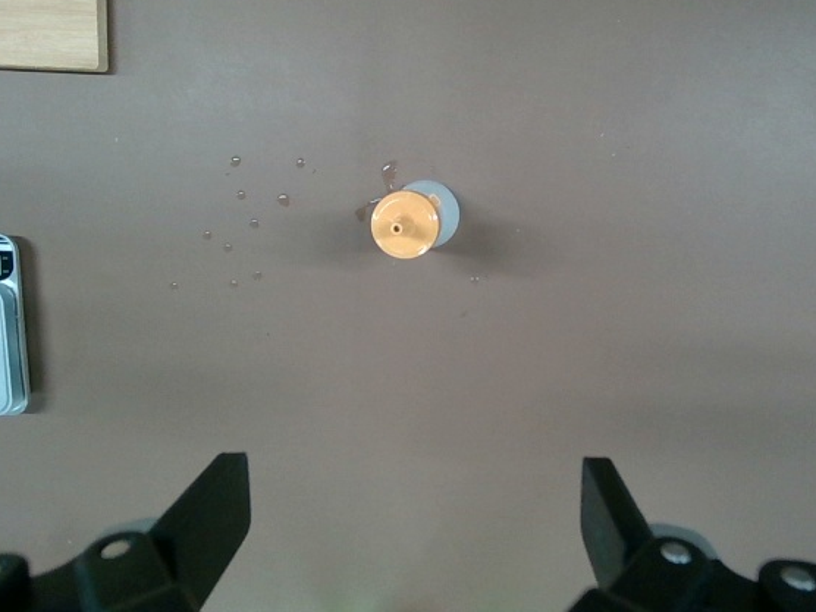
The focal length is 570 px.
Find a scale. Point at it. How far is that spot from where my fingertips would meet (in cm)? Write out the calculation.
Where the fingertips would meet: pixel (419, 469), depth ≈ 16.4 cm
Scale: pixel (5, 336), depth ≈ 60.3 cm
Ahead = object depth − fingertip depth = 60.3 − 16.4 = 43.9 cm
Right of the fingertips ≈ -47.4 cm
Down from the fingertips ≈ 2.0 cm
Distance = √(ahead² + right² + down²) = √(43.9² + (-47.4)² + 2.0²) = 64.6 cm
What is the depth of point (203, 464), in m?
0.650
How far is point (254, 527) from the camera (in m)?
0.658
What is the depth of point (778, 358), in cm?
60.3
